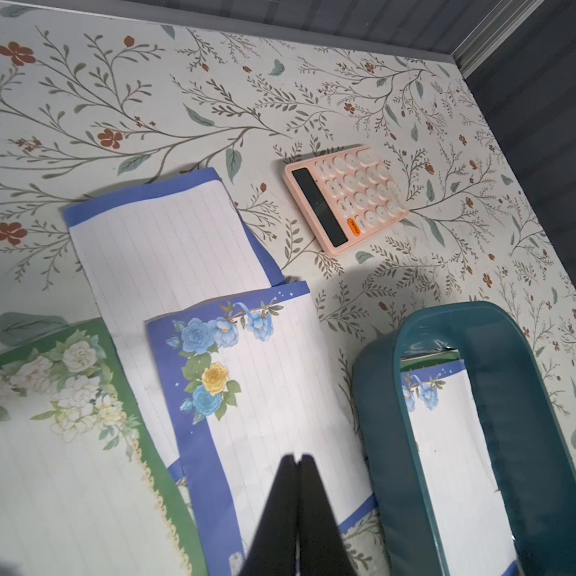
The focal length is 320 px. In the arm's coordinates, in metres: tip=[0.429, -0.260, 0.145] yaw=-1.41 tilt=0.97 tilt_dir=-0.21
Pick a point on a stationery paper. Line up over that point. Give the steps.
Stationery paper: at (246, 368)
Where the gripper would land: (200, 454)
Error right in the picture ≈ 0.024 m
Error up in the picture ≈ 0.049 m
Picture right, in the arm's axes = (cos(yaw), sin(yaw)) = (cos(-1.41), sin(-1.41)) = (0.160, -0.987)
Picture up, in the arm's axes = (-sin(yaw), cos(yaw)) = (0.987, 0.160)
Move = error right * picture right + error up * picture up = 0.024 * (0.160, -0.987) + 0.049 * (0.987, 0.160) = (0.052, -0.016) m
New position = tip + move = (0.429, -0.260) + (0.052, -0.016) = (0.481, -0.276) m
Length of the move = sqrt(0.052^2 + (-0.016)^2) = 0.054 m
Already lined up (within 0.02 m)? 0.054 >= 0.02, so no
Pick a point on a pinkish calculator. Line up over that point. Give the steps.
Pinkish calculator: at (342, 186)
Where the gripper would land: (200, 454)
Error right in the picture ≈ 0.104 m
Error up in the picture ≈ 0.211 m
Picture right, in the arm's axes = (cos(yaw), sin(yaw)) = (cos(-1.41), sin(-1.41)) = (0.160, -0.987)
Picture up, in the arm's axes = (-sin(yaw), cos(yaw)) = (0.987, 0.160)
Move = error right * picture right + error up * picture up = 0.104 * (0.160, -0.987) + 0.211 * (0.987, 0.160) = (0.225, -0.069) m
New position = tip + move = (0.429, -0.260) + (0.225, -0.069) = (0.654, -0.329) m
Length of the move = sqrt(0.225^2 + (-0.069)^2) = 0.235 m
Already lined up (within 0.02 m)? 0.235 >= 0.02, so no
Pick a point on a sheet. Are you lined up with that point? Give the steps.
Sheet: at (467, 502)
Where the gripper would land: (200, 454)
Error right in the picture ≈ 0.230 m
Error up in the picture ≈ -0.041 m
Picture right, in the arm's axes = (cos(yaw), sin(yaw)) = (cos(-1.41), sin(-1.41)) = (0.160, -0.987)
Picture up, in the arm's axes = (-sin(yaw), cos(yaw)) = (0.987, 0.160)
Move = error right * picture right + error up * picture up = 0.230 * (0.160, -0.987) + (-0.041) * (0.987, 0.160) = (-0.004, -0.234) m
New position = tip + move = (0.429, -0.260) + (-0.004, -0.234) = (0.425, -0.494) m
Length of the move = sqrt((-0.004)^2 + (-0.234)^2) = 0.234 m
Lined up (within 0.02 m)? 0.234 >= 0.02, so no
